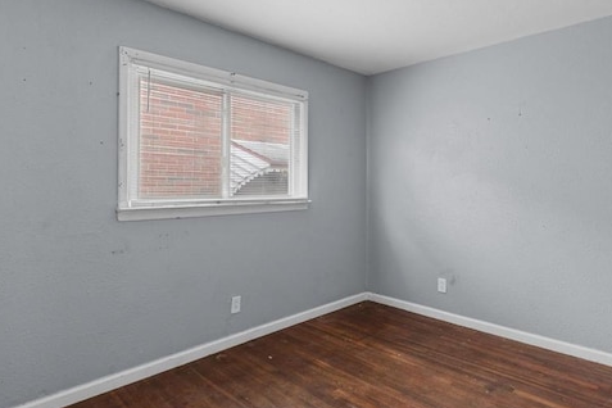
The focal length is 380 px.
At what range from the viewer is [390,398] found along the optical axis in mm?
2234

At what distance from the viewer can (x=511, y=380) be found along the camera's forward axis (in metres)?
2.41

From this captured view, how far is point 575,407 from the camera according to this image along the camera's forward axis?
2.12 meters

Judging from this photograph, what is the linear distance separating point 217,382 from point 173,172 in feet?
4.53

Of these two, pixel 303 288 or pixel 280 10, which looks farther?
pixel 303 288

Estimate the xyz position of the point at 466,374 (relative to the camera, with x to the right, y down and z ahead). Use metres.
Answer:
(1.05, 1.11, 2.51)

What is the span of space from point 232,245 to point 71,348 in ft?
3.79

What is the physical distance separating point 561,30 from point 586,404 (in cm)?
248

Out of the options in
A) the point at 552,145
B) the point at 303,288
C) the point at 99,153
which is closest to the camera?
the point at 99,153

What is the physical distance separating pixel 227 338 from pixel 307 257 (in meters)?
0.98

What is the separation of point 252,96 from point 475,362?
8.40 ft

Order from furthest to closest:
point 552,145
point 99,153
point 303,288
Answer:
1. point 303,288
2. point 552,145
3. point 99,153

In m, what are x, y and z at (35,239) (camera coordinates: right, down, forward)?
(-1.43, 0.18, 2.04)

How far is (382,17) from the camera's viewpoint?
2578 millimetres

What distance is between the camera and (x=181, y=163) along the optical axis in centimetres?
263

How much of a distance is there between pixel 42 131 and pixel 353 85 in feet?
9.06

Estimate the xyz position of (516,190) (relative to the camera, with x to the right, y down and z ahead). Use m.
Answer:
(1.68, -0.11, 2.98)

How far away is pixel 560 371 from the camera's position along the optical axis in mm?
2518

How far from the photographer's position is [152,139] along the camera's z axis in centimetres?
248

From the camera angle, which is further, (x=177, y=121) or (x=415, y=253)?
(x=415, y=253)

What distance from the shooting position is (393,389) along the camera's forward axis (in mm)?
2331

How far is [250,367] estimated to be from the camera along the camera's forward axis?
2607mm

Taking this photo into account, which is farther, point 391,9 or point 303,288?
point 303,288
